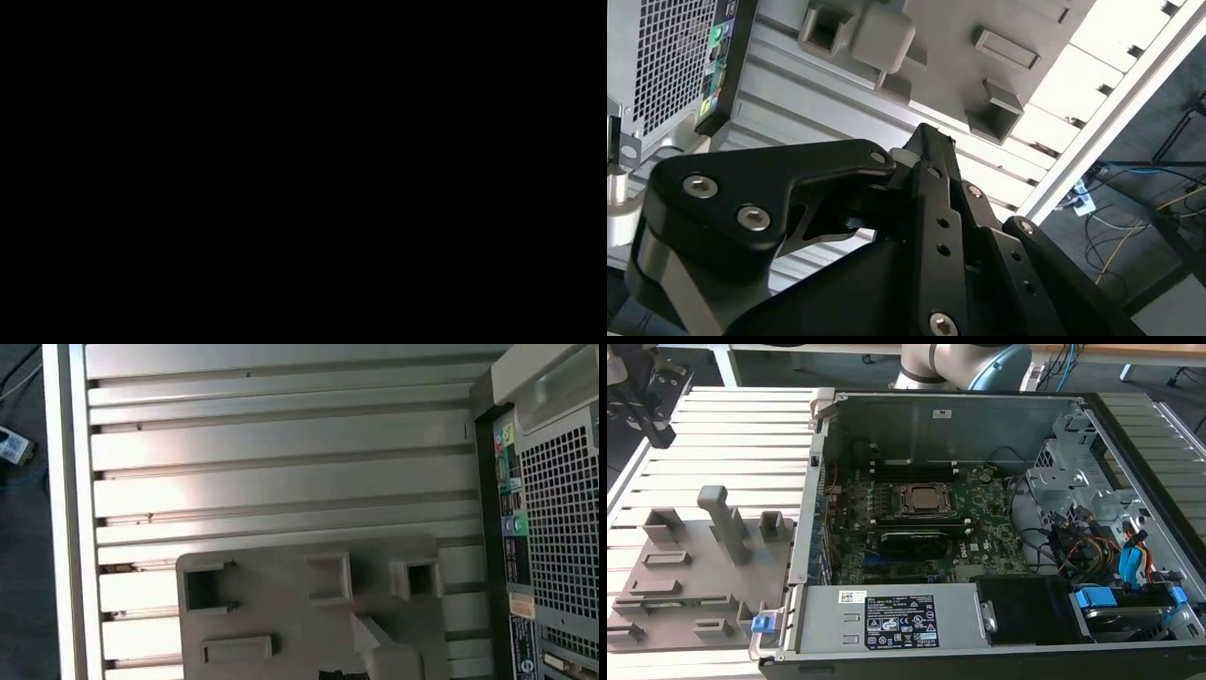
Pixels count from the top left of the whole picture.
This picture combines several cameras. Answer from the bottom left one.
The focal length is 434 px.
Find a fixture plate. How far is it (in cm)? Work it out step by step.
Pixel: (298, 620)
Edge pixels: (182, 648), (444, 629)
Apparent size = sqrt((444 - 182)^2 + (648 - 629)^2) = 263 px
True size ≈ 21.8 cm
Depth = focal length * true size / apparent size = 434 * 21.8 / 263 = 36.0 cm
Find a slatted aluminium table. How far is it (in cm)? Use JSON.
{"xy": [276, 423], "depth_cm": 37.0}
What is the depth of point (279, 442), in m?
0.369
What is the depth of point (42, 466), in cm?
119.7
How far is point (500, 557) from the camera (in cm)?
35.1
